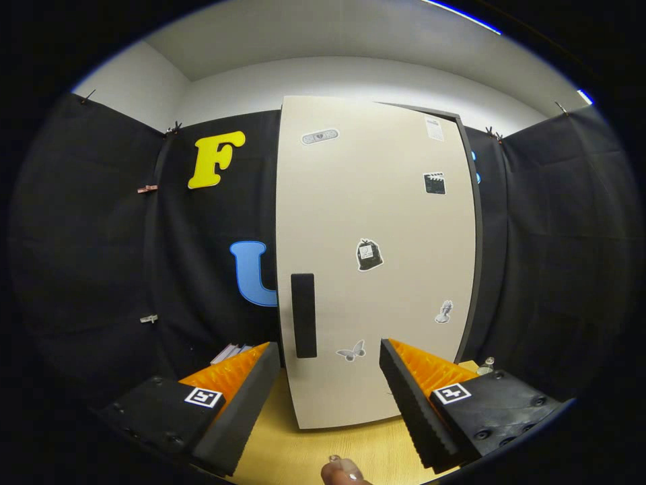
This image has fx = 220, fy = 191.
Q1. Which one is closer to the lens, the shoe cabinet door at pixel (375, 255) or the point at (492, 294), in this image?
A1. the shoe cabinet door at pixel (375, 255)

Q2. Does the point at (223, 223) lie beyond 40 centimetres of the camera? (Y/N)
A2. Y

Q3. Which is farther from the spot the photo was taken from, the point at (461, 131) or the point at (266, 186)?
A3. the point at (266, 186)

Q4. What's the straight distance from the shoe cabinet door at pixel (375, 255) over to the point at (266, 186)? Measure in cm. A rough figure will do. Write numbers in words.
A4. sixty-eight centimetres

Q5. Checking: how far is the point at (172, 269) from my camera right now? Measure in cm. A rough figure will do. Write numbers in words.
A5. eighty-four centimetres

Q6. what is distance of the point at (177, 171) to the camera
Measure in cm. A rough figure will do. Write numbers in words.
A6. eighty-seven centimetres

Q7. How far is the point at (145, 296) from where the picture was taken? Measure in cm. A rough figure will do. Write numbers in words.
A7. seventy-five centimetres

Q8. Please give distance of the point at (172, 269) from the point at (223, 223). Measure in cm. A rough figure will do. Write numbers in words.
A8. thirty-six centimetres

